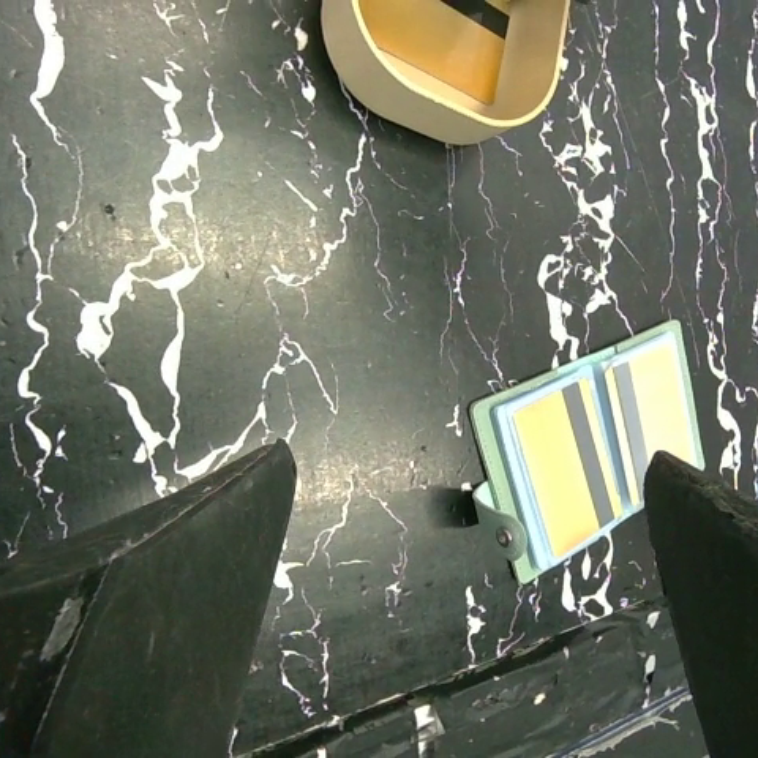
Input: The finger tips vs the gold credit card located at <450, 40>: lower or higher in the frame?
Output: lower
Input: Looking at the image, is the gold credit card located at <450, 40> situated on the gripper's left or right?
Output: left
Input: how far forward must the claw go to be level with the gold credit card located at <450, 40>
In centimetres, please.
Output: ~23.1 centimetres
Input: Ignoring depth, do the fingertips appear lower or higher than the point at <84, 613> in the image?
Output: higher
